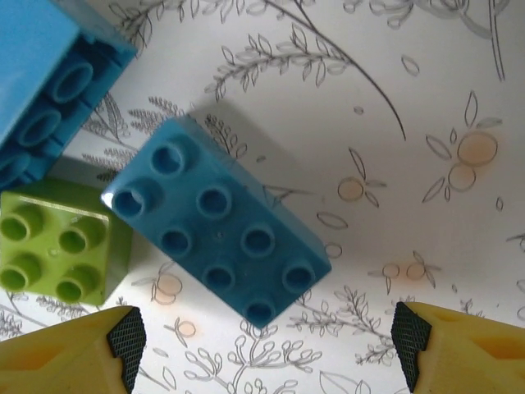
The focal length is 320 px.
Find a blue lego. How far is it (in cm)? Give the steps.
Location: (183, 193)
Edges: (138, 152), (294, 300)
Apparent size = sqrt((294 - 138)^2 + (300 - 152)^2) = 215 px
Actual size: about 6.0 cm
Distance = focal length * actual size / apparent size = 320 * 6.0 / 215 = 8.9 cm
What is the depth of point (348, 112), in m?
0.10
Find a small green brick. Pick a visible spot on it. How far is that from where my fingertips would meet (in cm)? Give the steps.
Where the fingertips would meet: pixel (268, 318), depth: about 9.3 cm
Small green brick: pixel (66, 248), depth: about 9.0 cm
Ahead = object depth - fingertip depth = 9.0 - 9.3 = -0.3 cm
Right of the fingertips: about -5.7 cm
Down from the fingertips: about -2.1 cm
Total distance = sqrt(ahead^2 + right^2 + down^2) = sqrt((-0.3)^2 + (-5.7)^2 + (-2.1)^2) = 6.1 cm
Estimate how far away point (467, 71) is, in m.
0.10
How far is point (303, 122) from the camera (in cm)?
10.1
